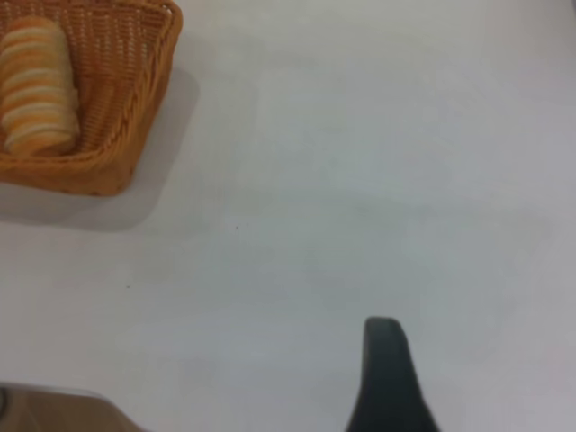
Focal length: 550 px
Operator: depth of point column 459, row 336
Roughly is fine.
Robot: Looks like 44 centimeters.
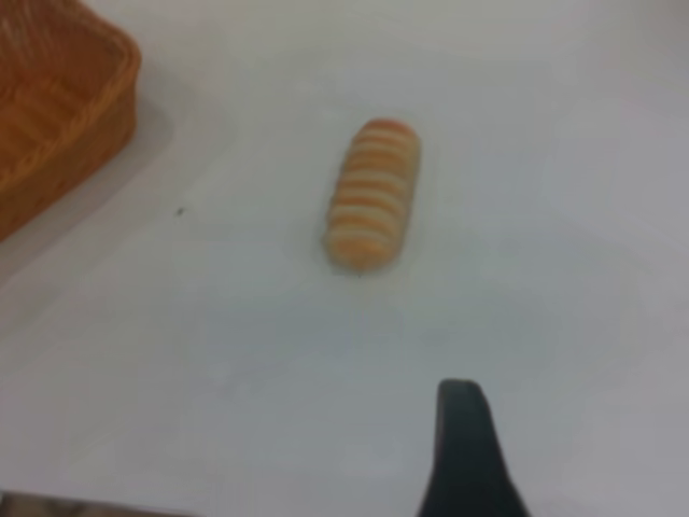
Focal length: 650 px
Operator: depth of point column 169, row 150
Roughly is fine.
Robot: Looks like 60 centimeters.
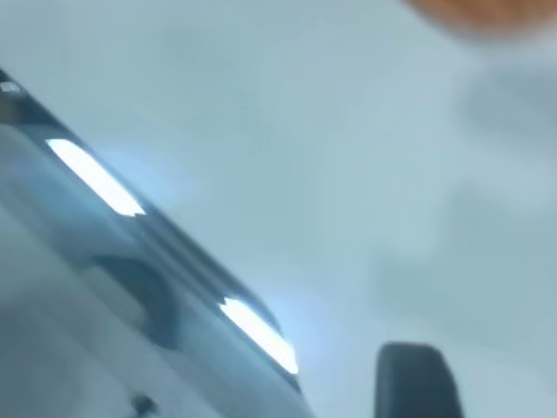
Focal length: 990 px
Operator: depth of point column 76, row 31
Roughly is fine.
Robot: Looks like 42 centimeters.
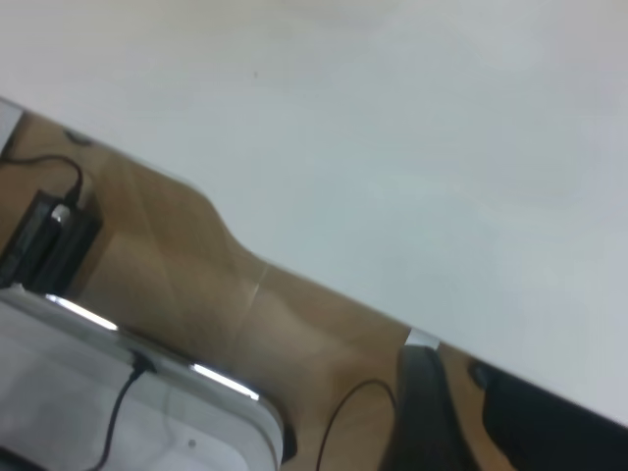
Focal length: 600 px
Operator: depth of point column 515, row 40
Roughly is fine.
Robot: Looks like 40 centimeters.
